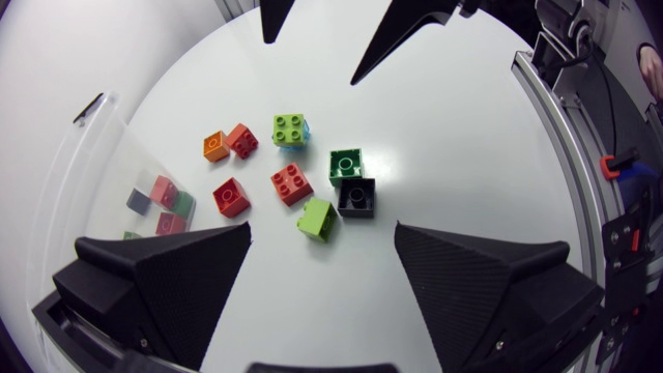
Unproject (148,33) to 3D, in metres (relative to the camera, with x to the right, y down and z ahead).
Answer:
(-0.577, -0.451, 0.525)

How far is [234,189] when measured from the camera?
25.5cm

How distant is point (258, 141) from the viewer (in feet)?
0.99

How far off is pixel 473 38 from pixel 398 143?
299mm

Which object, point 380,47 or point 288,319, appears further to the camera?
point 288,319

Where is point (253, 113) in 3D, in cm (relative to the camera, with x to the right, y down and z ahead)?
(-10.2, -8.3, 33.3)

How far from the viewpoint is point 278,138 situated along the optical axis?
0.24 m

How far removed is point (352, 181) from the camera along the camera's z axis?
216 mm

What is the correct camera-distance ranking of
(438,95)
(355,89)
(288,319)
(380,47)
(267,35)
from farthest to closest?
(355,89) > (438,95) > (288,319) > (267,35) > (380,47)

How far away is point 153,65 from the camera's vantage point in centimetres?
57.9

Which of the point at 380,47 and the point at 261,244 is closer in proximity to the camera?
the point at 380,47

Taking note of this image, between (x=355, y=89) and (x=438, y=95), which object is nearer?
(x=438, y=95)

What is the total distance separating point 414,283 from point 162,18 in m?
0.97

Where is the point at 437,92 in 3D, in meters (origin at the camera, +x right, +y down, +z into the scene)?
(0.152, -0.100, 0.271)

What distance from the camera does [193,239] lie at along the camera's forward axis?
6.2 cm

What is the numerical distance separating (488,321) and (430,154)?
0.21m

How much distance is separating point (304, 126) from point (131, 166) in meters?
0.19

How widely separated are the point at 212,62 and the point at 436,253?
0.59 metres

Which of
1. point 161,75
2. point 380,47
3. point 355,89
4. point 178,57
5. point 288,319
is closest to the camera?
point 380,47

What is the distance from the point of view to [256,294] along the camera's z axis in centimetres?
20.1

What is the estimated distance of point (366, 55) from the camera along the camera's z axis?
127 mm

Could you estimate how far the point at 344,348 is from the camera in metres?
0.16

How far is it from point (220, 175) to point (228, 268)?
0.757ft
